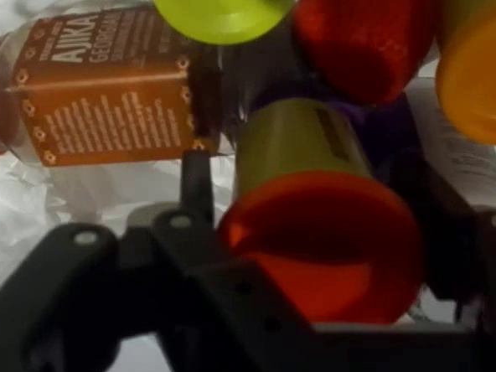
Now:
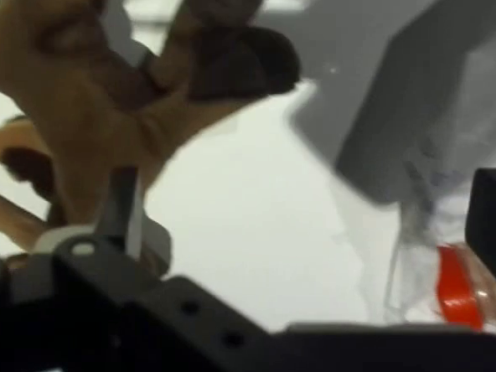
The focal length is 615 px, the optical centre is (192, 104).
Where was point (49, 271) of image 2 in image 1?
on the gripper
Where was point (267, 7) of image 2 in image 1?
out of view
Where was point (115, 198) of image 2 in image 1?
on the gripper
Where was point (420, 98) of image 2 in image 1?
out of view
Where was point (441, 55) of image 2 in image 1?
out of view
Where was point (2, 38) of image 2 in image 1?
out of view
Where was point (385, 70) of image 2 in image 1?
out of view
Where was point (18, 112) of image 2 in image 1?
out of view
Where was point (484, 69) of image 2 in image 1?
out of view
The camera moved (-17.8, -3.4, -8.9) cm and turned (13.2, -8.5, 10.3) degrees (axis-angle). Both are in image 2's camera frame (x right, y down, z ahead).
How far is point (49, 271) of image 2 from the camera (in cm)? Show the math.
Match in image 1: it moves with the camera, so can't triangulate
Depth ~ 11.3 cm
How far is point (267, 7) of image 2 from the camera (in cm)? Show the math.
Match in image 1: out of view, so can't triangulate
Depth ~ 28.4 cm
